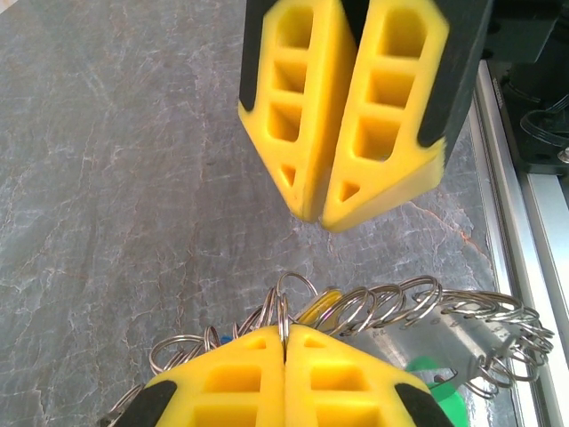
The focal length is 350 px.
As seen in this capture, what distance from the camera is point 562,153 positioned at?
0.279 metres

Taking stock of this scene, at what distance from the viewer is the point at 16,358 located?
0.235 m

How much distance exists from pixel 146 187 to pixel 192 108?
0.363ft

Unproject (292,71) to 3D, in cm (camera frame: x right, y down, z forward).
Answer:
(0.3, -4.0, 9.8)

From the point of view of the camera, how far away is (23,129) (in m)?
0.387

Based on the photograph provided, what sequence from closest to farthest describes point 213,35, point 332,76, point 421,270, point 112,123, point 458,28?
point 458,28, point 332,76, point 421,270, point 112,123, point 213,35

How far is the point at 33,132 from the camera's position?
0.381 meters

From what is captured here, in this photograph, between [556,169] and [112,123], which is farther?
[112,123]

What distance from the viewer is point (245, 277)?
253 millimetres

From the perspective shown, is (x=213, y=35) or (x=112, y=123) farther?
(x=213, y=35)

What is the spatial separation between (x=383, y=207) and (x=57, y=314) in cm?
25.5

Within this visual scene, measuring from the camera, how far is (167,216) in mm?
293

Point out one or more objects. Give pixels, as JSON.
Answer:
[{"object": "keyring", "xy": [418, 302]}]

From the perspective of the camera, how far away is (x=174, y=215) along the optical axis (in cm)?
29.3

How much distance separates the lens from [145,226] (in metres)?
0.290

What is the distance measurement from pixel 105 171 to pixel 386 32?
316mm

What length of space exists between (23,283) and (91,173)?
4.48 inches

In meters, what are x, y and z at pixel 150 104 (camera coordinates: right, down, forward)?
(-0.144, -0.122, 0.388)
